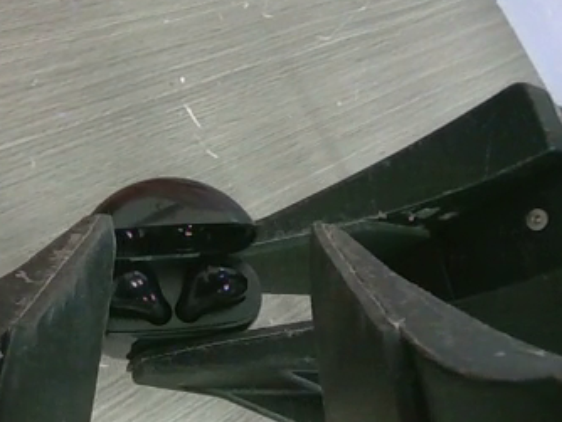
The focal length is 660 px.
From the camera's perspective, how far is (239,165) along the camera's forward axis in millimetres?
409

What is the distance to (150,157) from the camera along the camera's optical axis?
1.231 ft

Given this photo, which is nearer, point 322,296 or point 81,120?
point 322,296

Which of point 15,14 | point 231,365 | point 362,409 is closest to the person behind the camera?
point 362,409

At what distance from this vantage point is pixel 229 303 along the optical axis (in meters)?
0.169

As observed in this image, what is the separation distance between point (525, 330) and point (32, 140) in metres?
0.269

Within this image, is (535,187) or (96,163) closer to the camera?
(535,187)

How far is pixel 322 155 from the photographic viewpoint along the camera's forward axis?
449mm

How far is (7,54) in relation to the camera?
34.3 cm

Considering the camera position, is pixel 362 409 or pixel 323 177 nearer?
pixel 362 409

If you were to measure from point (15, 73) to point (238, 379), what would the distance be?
0.244m

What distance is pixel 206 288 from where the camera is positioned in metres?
0.166

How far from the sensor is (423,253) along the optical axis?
0.646 ft

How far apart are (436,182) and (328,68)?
1.044ft

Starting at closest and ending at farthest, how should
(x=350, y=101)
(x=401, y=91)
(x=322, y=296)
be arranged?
1. (x=322, y=296)
2. (x=350, y=101)
3. (x=401, y=91)

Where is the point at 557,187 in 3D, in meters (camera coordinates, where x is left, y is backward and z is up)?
(-0.069, -0.173, 0.006)

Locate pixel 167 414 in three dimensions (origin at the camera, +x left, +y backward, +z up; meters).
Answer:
(0.058, -0.339, -0.103)

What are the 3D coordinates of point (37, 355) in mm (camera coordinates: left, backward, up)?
(28, -75, -17)

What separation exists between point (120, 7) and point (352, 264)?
0.327 meters

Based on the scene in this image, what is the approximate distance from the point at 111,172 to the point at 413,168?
0.727ft

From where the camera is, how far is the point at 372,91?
1.628ft

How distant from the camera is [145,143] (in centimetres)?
37.6

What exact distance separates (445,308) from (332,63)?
0.402 metres
